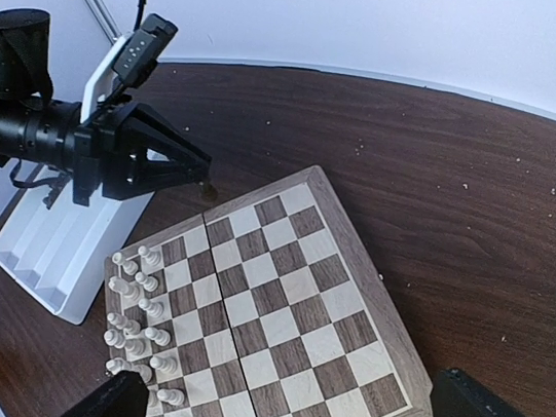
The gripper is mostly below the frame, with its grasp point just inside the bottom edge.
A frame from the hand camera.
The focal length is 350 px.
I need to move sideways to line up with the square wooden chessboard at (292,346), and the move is 0.4 centimeters to the right.
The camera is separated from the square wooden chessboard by 28.5 centimeters.
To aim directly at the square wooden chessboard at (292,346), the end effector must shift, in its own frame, down.
